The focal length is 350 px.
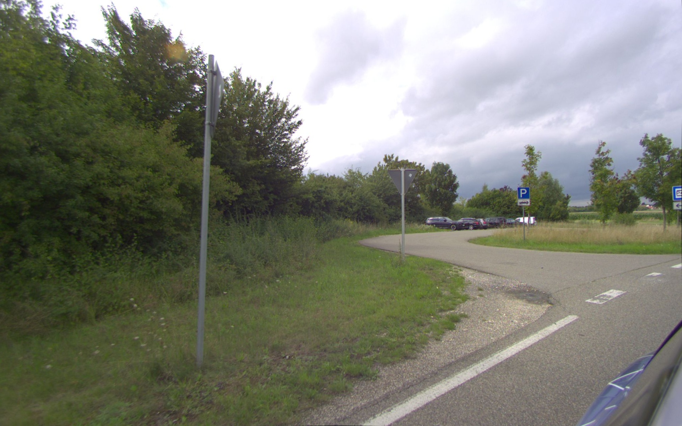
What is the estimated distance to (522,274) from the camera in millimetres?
8270

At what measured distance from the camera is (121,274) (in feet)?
21.3

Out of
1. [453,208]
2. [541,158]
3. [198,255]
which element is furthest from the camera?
[453,208]

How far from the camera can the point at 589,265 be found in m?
9.80

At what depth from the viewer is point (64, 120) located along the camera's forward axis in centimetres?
633

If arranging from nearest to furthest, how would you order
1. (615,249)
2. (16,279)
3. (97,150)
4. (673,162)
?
(16,279), (97,150), (615,249), (673,162)

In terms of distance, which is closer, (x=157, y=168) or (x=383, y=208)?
(x=157, y=168)

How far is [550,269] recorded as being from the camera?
29.2ft

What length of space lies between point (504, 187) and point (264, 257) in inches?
3041

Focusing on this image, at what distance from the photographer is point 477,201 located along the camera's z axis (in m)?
72.2

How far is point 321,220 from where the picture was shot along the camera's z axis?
23.6m

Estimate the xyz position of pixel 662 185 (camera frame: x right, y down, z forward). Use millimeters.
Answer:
(25331, -1729, 27360)

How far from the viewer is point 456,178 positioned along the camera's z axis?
5992 centimetres

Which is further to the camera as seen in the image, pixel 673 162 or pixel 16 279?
pixel 673 162

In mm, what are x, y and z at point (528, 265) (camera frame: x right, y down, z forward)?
(5322, 1493, 9782)

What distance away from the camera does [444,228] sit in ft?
118

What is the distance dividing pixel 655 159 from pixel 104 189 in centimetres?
3524

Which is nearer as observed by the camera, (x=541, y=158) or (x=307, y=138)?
(x=307, y=138)

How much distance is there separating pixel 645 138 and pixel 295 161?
28171 mm

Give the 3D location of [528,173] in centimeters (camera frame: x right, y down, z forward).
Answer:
(1238, -223, 2269)

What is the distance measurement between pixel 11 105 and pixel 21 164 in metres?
0.83

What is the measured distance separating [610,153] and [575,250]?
14.0 meters

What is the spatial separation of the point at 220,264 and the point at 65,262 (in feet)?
8.88
